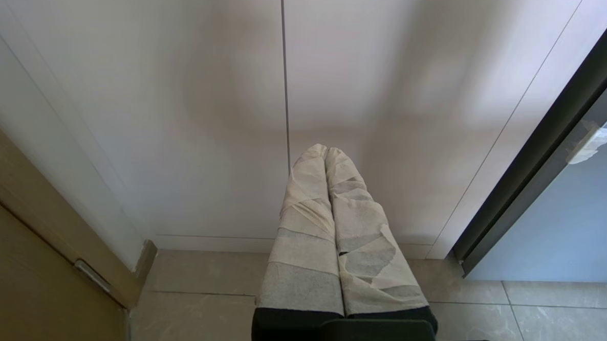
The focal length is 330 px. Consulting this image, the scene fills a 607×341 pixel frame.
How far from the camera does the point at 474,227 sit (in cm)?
102.6

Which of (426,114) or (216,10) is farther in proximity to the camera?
(426,114)

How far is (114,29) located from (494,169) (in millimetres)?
861

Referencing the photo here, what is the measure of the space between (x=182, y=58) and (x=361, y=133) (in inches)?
15.42

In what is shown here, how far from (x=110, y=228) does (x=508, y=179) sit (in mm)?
1055

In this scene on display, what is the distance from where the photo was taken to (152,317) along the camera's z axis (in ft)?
3.386

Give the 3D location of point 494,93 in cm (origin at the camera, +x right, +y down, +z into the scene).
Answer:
(36.9, -15.0, 66.0)

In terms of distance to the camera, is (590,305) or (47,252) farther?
(590,305)

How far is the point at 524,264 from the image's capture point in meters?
1.026

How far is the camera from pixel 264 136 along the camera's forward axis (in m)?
0.751

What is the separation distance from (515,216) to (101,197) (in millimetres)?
1053

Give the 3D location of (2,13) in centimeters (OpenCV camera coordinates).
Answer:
(-48.3, -25.2, 52.9)

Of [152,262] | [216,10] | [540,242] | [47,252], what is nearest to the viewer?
[216,10]

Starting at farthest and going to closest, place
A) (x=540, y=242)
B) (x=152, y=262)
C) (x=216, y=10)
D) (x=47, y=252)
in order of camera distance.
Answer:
(x=152, y=262), (x=540, y=242), (x=47, y=252), (x=216, y=10)

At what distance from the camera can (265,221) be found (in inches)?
40.04

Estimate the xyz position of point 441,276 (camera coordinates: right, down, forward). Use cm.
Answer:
(46.9, 36.0, 114.2)

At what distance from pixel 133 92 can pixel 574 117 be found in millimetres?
870

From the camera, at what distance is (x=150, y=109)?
27.17 inches

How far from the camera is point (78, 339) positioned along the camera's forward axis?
0.771 metres

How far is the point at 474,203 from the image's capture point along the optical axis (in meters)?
0.932

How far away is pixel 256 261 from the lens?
1.162 metres

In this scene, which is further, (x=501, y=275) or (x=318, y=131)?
(x=501, y=275)

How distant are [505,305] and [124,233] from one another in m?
1.213
